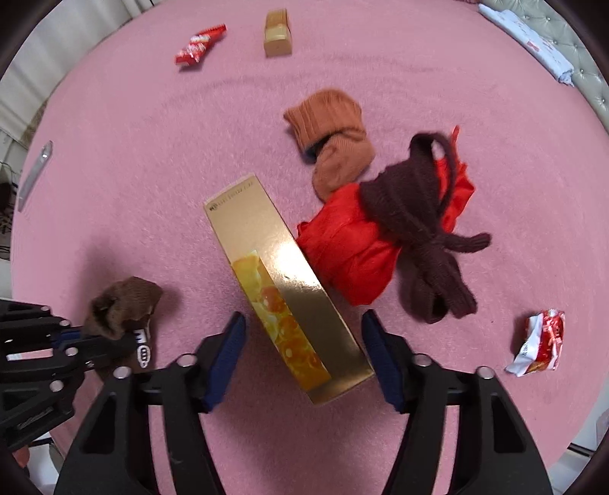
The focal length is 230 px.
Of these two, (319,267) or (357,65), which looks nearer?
(319,267)

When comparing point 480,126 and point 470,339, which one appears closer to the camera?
point 470,339

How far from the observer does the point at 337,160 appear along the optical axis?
0.408ft

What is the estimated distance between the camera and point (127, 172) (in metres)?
0.16

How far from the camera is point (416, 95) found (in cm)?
15.7

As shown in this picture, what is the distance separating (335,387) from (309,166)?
0.13 metres

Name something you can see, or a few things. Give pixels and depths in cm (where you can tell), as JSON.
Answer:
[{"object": "red cloth", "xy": [355, 247], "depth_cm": 9.6}, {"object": "orange sock", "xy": [331, 141], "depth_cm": 12.2}, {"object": "long gold box", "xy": [281, 281], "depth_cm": 10.0}, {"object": "dark maroon sock", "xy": [422, 221], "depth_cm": 9.6}, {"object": "small gold box", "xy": [277, 33]}, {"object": "crumpled red-and-white wrapper", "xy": [541, 342]}]

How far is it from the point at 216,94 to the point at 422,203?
0.20 meters

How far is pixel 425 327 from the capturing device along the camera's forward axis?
0.12m

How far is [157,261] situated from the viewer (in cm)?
13.9

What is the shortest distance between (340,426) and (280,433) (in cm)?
3.7

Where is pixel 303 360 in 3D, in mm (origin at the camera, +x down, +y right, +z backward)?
(45, 0, -94)

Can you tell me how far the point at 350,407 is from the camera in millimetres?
115

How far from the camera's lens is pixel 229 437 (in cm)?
11.2

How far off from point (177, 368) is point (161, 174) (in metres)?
0.15

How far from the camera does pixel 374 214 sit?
0.10 meters

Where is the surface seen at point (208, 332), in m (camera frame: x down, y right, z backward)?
(0.046, -0.057, -0.128)

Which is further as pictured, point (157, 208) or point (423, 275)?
point (157, 208)
